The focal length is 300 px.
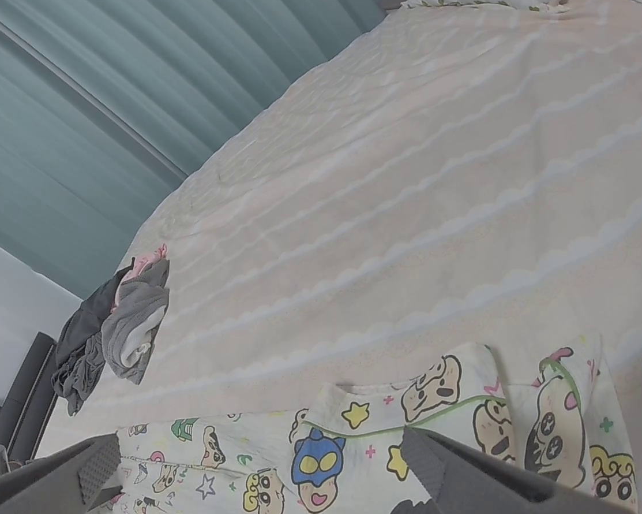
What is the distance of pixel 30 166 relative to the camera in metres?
1.281

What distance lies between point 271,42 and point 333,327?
143.9cm

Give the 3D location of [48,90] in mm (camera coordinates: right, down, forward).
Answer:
(-1377, -957, 1064)

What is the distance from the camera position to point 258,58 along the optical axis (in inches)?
49.88

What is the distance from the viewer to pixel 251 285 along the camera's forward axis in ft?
1.334

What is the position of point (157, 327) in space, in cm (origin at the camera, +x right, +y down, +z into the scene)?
(-32.1, 13.8, 52.1)

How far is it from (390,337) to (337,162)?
12.48 inches

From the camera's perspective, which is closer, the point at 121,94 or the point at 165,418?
the point at 165,418

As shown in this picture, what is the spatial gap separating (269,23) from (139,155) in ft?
3.170

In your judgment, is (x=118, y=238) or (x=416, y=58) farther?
(x=118, y=238)

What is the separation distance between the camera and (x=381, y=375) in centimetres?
22.5

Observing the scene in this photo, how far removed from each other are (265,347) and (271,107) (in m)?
1.056

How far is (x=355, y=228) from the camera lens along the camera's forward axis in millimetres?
355

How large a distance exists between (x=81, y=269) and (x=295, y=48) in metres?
2.143

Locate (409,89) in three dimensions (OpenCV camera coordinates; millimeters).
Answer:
(160, -286, 489)

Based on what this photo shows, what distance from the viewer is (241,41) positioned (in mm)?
1202

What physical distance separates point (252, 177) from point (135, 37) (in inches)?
45.89

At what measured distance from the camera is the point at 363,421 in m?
0.195

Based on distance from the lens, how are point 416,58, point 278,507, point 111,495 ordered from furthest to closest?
point 416,58
point 111,495
point 278,507

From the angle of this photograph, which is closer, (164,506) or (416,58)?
(164,506)

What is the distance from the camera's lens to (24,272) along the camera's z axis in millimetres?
1689

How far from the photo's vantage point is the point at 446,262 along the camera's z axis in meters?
0.254

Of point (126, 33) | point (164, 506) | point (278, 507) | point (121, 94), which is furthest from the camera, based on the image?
point (121, 94)
